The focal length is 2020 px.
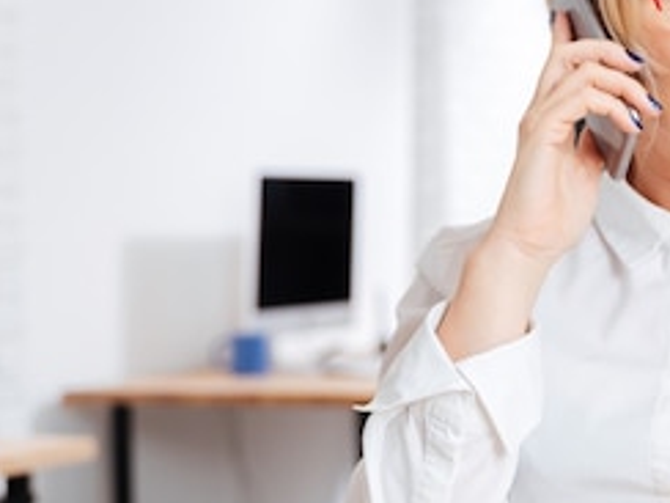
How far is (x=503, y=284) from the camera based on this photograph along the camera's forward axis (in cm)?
147

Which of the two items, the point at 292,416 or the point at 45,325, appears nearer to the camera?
the point at 45,325

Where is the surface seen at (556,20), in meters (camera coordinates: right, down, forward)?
(0.18, -0.19, 1.65)

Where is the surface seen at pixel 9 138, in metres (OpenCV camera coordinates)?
(-0.72, -0.25, 4.47)

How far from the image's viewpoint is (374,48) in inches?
243

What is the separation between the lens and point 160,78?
5.11m

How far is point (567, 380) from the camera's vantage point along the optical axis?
5.23ft

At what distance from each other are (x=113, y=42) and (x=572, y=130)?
11.3ft

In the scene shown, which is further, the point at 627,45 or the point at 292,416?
the point at 292,416

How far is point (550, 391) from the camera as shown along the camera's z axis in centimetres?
160

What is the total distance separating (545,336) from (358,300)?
4.44 m

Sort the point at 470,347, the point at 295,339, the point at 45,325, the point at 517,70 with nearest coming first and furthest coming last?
1. the point at 470,347
2. the point at 45,325
3. the point at 295,339
4. the point at 517,70

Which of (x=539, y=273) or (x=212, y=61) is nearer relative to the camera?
(x=539, y=273)

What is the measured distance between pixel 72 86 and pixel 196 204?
630 millimetres

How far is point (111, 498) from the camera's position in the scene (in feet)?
16.5

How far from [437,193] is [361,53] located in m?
0.57

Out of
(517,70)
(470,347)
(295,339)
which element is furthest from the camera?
(517,70)

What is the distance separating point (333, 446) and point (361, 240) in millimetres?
622

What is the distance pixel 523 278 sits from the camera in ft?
4.84

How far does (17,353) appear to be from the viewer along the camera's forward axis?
454cm

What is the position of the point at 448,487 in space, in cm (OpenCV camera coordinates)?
(8, 17, 147)

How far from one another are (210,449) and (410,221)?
1319mm

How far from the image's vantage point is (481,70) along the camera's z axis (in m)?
6.72
